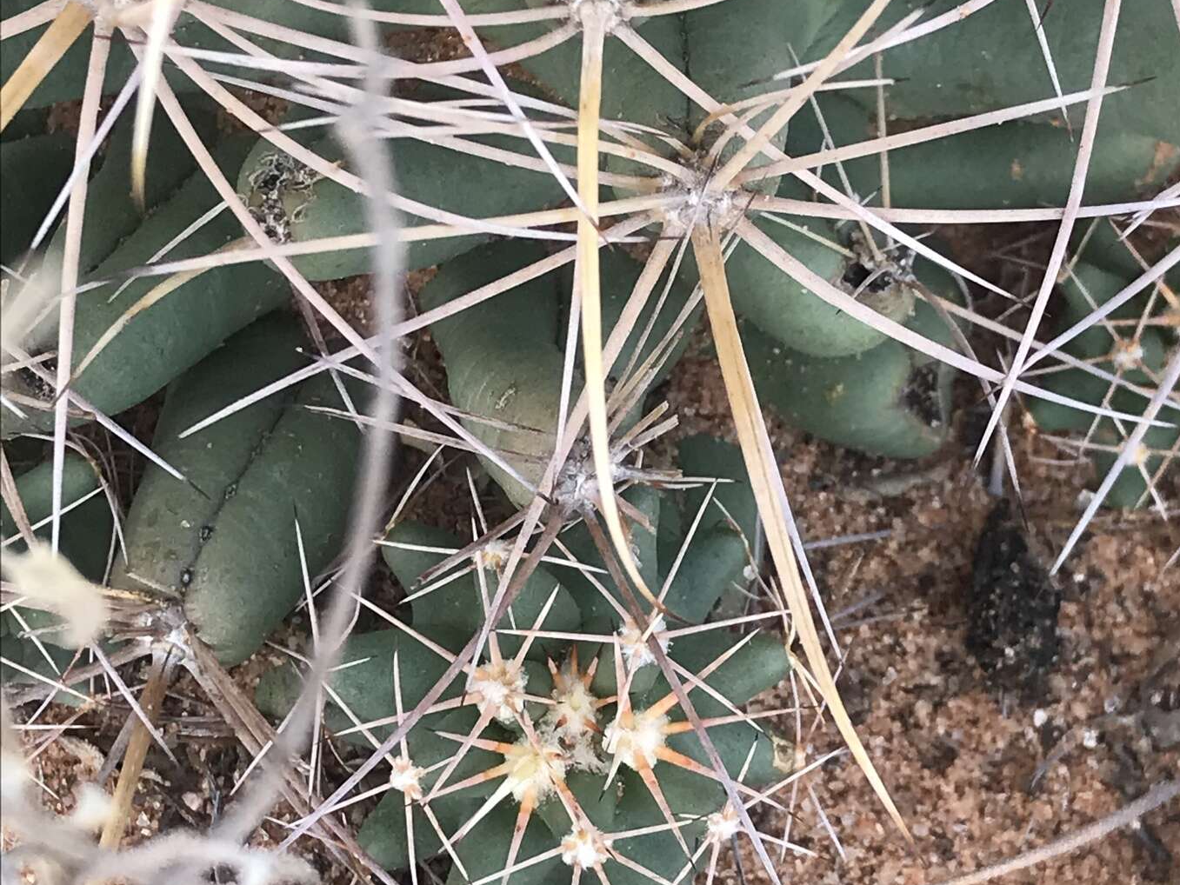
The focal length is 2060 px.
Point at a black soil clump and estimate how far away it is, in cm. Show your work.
Location: (1012, 608)
Edge pixels: (999, 505), (1024, 697)
Apparent size = sqrt((1024 - 999)^2 + (697 - 505)^2) = 194 px
Real size: about 1.3 cm
Distance = focal length * real size / apparent size = 2060 * 1.3 / 194 = 13.8 cm
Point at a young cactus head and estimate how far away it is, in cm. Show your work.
Location: (569, 715)
Edge pixels: (387, 869), (756, 528)
Apparent size = sqrt((756 - 387)^2 + (869 - 528)^2) = 502 px
Real size: about 2.7 cm
Distance = focal length * real size / apparent size = 2060 * 2.7 / 502 = 11.1 cm
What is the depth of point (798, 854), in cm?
13.2
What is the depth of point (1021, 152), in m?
0.117
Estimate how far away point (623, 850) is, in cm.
10.9
